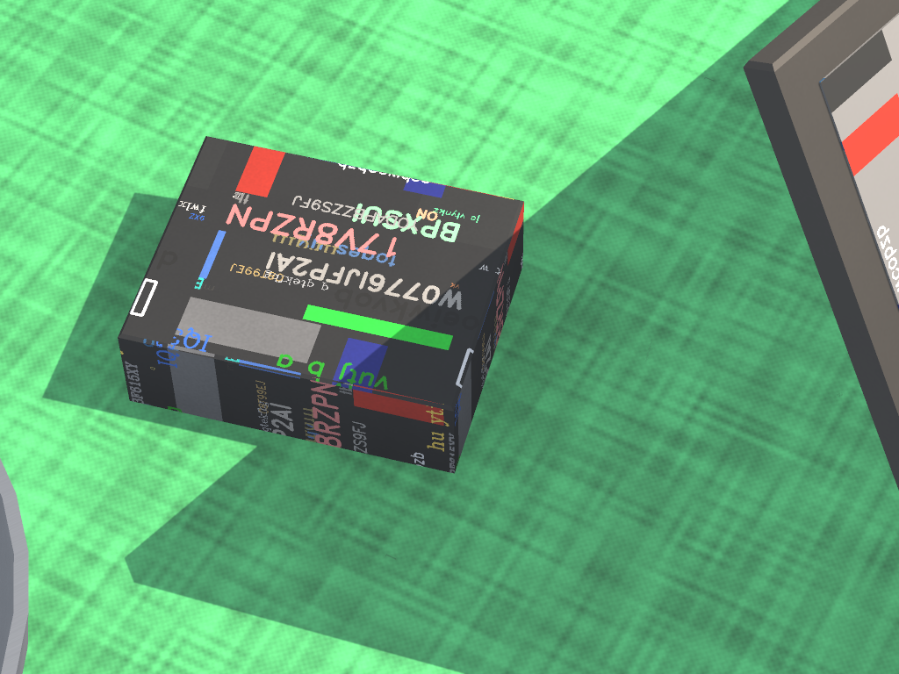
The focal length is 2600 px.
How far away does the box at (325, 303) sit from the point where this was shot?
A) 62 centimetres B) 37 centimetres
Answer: A)
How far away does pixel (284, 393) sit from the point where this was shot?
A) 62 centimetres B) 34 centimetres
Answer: A)
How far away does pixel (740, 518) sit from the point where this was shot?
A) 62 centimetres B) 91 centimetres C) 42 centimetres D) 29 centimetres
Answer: A)
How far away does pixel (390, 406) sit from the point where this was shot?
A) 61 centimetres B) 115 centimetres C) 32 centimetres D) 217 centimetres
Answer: A)
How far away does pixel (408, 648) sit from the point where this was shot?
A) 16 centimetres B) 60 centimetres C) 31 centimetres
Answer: B)
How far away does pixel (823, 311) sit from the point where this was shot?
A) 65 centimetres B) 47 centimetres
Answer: A)
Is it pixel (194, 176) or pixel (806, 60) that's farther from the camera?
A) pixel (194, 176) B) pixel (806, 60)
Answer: A)
